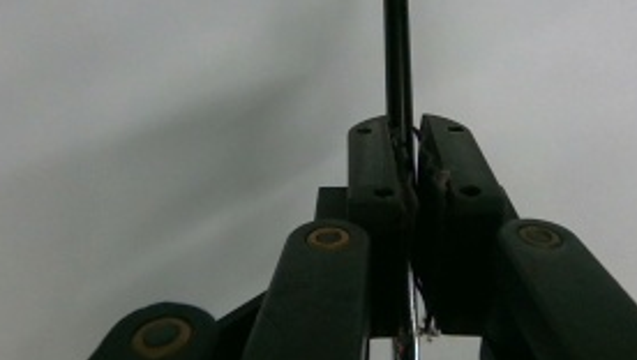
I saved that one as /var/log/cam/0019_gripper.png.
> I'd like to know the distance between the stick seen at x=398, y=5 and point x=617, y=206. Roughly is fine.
The real-world distance between the stick seen at x=398, y=5 and point x=617, y=206 is approximately 10 centimetres.
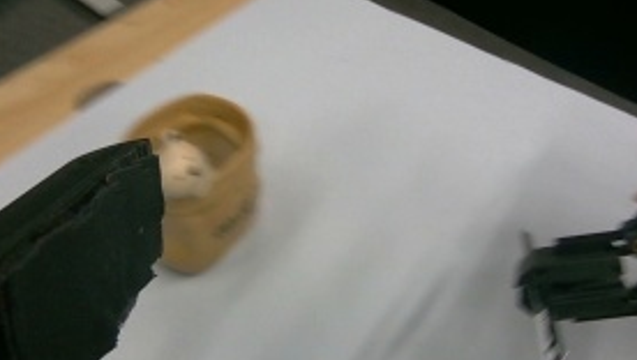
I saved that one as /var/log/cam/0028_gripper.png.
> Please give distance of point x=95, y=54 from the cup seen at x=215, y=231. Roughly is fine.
Taking depth into account, point x=95, y=54 and the cup seen at x=215, y=231 are 27 centimetres apart.
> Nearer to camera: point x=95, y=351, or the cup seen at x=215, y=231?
In this photo, of point x=95, y=351 and the cup seen at x=215, y=231, the one closer to the camera is point x=95, y=351.
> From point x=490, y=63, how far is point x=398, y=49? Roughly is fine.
From point x=490, y=63 to point x=398, y=49 it is 9 centimetres.
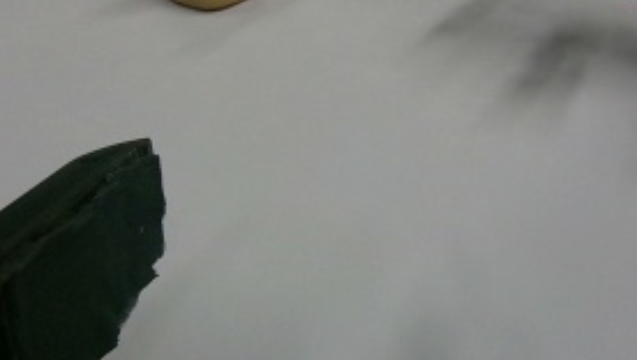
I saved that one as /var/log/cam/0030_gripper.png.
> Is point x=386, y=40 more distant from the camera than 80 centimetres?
No.
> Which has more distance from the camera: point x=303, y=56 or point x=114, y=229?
Ranking point x=114, y=229 and point x=303, y=56 by depth, the farther comes out as point x=303, y=56.
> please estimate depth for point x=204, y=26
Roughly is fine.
The camera sees point x=204, y=26 at a depth of 34 centimetres.
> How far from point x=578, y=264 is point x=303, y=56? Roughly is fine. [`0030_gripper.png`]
A straight line from point x=303, y=56 to point x=578, y=264 would be 21 centimetres long.
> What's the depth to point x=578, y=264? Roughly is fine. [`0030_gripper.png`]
Point x=578, y=264 appears at a camera distance of 22 centimetres.
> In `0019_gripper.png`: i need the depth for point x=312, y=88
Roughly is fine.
The camera depth at point x=312, y=88 is 15 centimetres.
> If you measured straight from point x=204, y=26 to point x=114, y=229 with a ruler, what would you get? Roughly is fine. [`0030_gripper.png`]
Measured point to point, point x=204, y=26 and point x=114, y=229 are 29 centimetres apart.
